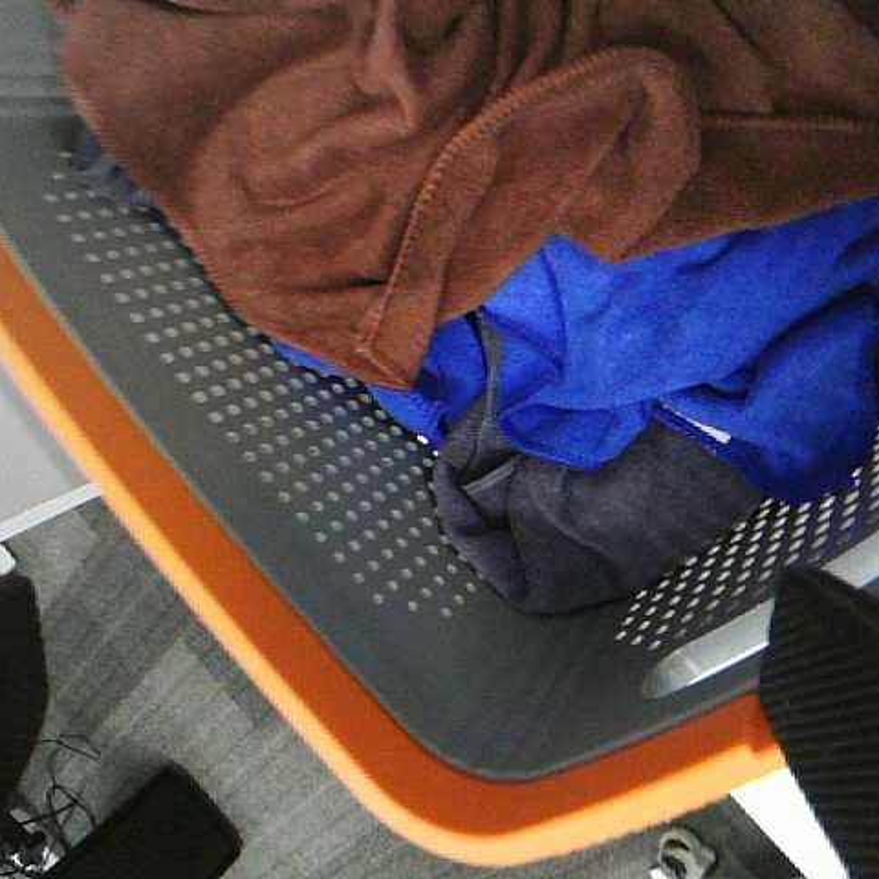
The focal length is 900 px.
finger alignment to the towel at (374, 165):
left by 0.8 centimetres and up by 3.4 centimetres
sideways offset of the dark grey cloth at (592, 522) from fingertips:
right by 7.6 centimetres
end effector to the towel at (374, 165) axial:
25.2 centimetres
the blue cloth at (702, 350) L-R distance from jaws:
right by 10.3 centimetres
